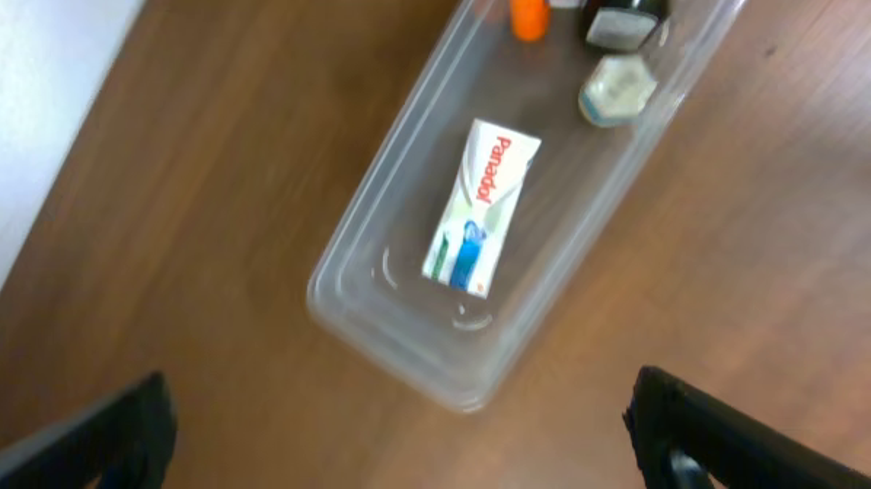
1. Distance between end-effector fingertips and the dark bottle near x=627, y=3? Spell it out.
twenty-eight centimetres
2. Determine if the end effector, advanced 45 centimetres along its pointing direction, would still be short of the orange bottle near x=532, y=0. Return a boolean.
false
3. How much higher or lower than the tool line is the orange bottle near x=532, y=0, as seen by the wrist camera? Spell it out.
up seven centimetres
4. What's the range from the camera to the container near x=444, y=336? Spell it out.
thirty-nine centimetres
